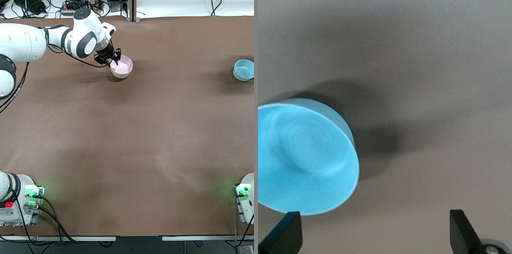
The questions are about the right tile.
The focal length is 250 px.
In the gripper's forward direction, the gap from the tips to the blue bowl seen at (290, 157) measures 11.9 centimetres.
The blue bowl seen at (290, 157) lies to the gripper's left.
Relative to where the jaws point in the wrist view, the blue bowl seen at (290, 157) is 0.8 centimetres up.
